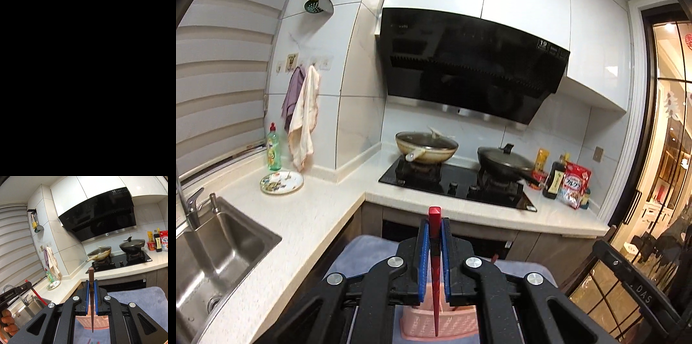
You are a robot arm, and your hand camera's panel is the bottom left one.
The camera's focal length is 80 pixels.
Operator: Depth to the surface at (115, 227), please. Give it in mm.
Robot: 974 millimetres
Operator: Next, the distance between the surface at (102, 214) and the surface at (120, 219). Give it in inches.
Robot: 10.2 inches
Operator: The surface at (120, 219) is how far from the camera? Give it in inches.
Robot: 33.8 inches
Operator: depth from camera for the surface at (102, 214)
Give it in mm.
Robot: 784 millimetres
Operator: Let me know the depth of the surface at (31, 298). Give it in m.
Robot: 0.753 metres
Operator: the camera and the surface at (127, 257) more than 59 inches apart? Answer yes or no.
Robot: no
